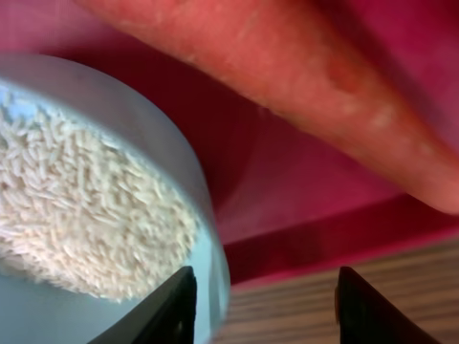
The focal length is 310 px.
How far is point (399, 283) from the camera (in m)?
0.152
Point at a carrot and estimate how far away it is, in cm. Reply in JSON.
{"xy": [326, 87], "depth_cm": 7.8}
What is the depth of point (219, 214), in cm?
13.2
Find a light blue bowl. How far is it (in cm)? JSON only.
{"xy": [1, 320], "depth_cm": 11.7}
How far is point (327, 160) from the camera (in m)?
0.118
